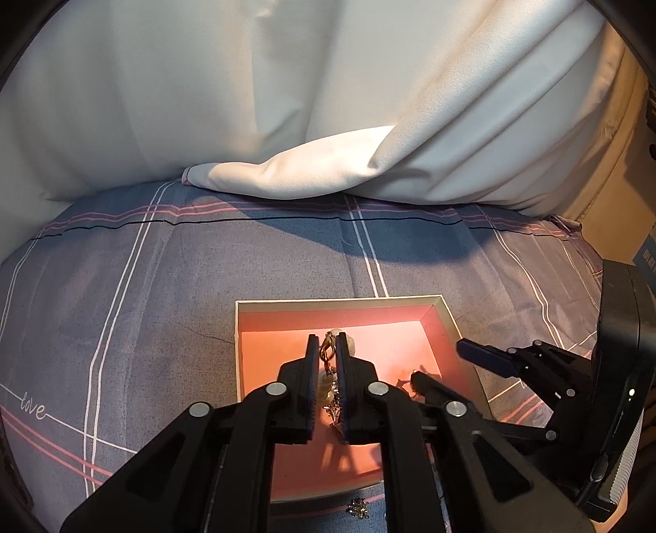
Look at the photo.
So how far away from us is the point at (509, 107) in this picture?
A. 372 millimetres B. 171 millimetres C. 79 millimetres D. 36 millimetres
B
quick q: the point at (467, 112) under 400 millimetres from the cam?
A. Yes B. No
A
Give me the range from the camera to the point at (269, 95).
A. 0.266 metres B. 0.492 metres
A
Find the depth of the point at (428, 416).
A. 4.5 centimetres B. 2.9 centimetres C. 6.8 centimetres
C
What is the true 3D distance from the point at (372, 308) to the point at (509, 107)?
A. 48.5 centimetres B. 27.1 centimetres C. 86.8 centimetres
B
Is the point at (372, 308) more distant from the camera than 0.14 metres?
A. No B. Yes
B
